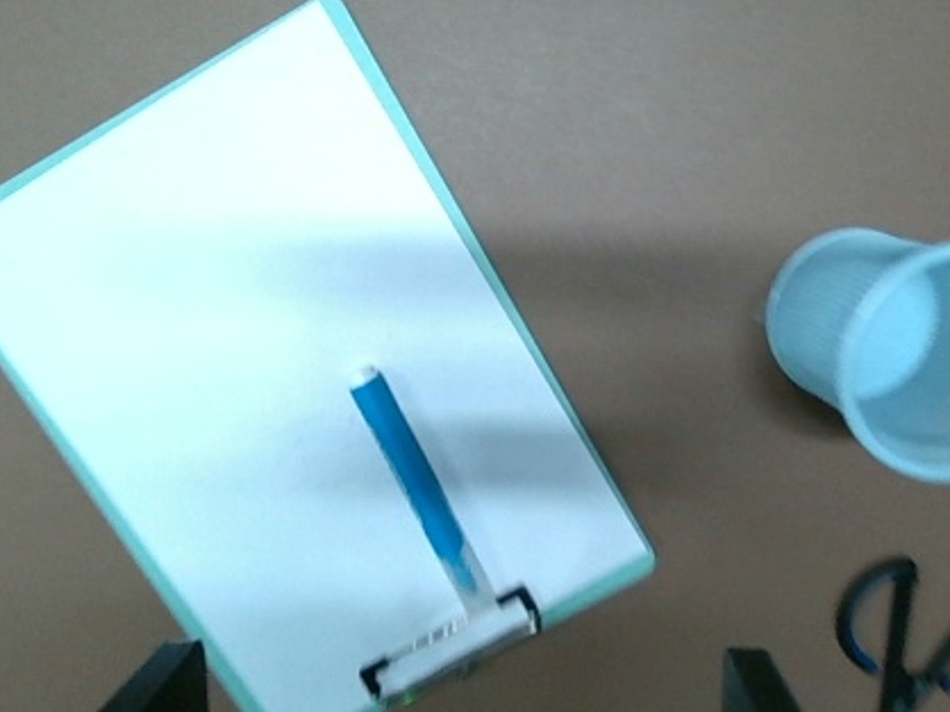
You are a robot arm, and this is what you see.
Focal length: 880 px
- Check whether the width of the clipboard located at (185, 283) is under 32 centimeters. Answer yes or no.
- Yes
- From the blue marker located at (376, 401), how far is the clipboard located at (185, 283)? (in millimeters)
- 103 millimeters
